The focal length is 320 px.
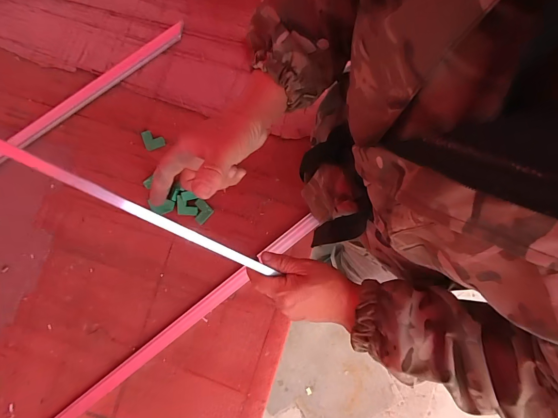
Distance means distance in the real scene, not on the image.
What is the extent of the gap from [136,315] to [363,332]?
48.2cm

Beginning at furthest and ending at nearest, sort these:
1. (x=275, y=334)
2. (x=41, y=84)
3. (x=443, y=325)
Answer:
(x=41, y=84), (x=275, y=334), (x=443, y=325)

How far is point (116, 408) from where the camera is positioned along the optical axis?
2.033 ft

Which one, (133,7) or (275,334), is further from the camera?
(133,7)

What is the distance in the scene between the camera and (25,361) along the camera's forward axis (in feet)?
2.092

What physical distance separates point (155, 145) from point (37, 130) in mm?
250

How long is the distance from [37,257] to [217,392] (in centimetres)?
46.3

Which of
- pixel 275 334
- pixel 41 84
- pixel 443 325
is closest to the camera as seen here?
pixel 443 325

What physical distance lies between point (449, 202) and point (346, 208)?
19.2 centimetres

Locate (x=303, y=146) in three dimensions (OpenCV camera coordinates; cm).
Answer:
(5.1, -12.7, 64.5)

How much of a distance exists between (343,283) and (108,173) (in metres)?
0.548

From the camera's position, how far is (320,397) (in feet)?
4.302

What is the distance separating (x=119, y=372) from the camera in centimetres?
62.0

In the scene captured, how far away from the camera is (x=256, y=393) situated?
61.7 cm

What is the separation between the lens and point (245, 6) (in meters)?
0.702

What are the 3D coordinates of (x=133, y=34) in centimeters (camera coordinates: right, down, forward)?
(-32.2, -38.8, 70.3)

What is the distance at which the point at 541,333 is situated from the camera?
189 mm

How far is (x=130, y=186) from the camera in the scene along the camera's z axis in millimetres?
659

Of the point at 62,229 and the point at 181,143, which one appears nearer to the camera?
the point at 181,143

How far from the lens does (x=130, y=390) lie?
620mm

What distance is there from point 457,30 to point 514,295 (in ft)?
0.526

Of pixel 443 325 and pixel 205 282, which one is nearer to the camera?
pixel 443 325

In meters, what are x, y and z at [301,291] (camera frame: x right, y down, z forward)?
(0.025, 0.095, 0.363)
